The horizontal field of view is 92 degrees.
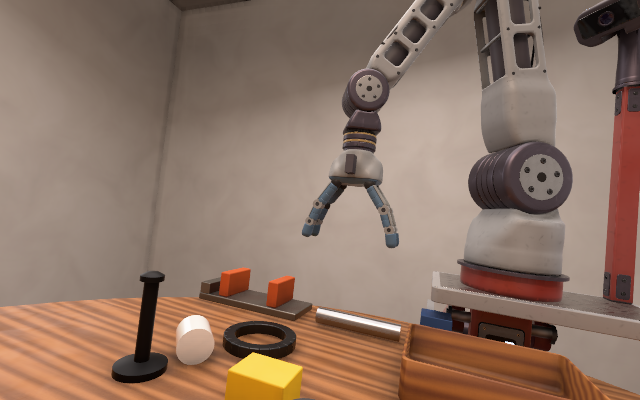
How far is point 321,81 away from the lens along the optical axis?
2379 millimetres

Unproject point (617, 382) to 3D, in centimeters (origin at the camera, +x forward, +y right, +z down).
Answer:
(165.8, 157.8, 96.8)

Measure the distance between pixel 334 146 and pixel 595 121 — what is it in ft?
5.10

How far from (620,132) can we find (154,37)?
10.317 ft

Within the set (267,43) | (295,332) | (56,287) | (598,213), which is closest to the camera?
(295,332)

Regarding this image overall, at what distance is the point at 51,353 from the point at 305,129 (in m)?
2.15

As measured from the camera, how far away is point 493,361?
1.434 ft

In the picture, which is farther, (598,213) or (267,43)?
(267,43)

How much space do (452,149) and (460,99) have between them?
33.2 centimetres

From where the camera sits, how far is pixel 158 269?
2.77 m

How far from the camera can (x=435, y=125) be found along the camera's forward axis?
2.07 metres

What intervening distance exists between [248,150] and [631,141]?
230.8cm

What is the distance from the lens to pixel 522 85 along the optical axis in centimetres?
54.3

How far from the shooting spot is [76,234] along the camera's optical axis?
2222 millimetres

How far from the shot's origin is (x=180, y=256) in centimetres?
269.5

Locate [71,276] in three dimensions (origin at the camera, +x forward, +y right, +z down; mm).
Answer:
(2215, -1761, 542)

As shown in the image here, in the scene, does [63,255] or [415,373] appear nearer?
[415,373]

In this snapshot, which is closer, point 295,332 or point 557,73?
point 295,332

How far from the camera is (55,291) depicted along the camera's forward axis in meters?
2.13

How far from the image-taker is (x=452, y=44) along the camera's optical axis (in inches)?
81.85

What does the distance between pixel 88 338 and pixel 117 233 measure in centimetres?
247.0

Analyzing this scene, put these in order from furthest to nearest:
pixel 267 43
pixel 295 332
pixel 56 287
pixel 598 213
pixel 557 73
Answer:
pixel 267 43 > pixel 56 287 > pixel 557 73 > pixel 598 213 > pixel 295 332

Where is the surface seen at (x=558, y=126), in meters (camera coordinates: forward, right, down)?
(1.840, 1.404, -0.433)
